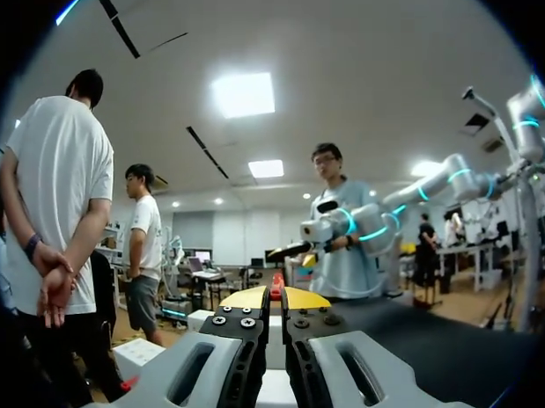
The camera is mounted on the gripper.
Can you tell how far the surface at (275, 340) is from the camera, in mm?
Its depth is about 285 mm.
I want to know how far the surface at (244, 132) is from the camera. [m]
Around 2.405 m.
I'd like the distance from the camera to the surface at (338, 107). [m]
1.947 m or so.
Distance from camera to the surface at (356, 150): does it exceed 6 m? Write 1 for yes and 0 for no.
0
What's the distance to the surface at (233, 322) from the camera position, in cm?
It's about 7.0 cm away.
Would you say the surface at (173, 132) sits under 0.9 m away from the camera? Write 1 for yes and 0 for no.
0
